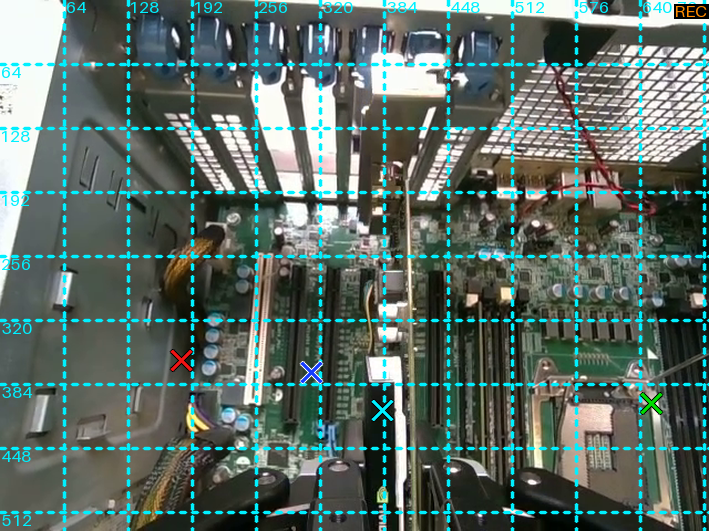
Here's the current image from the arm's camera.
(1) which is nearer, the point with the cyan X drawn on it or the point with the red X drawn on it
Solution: The point with the cyan X drawn on it.
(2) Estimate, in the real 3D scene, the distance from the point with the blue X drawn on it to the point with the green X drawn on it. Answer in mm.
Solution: 200 mm.
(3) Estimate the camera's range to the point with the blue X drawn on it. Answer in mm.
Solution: 253 mm.
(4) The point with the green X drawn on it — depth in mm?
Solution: 253 mm.
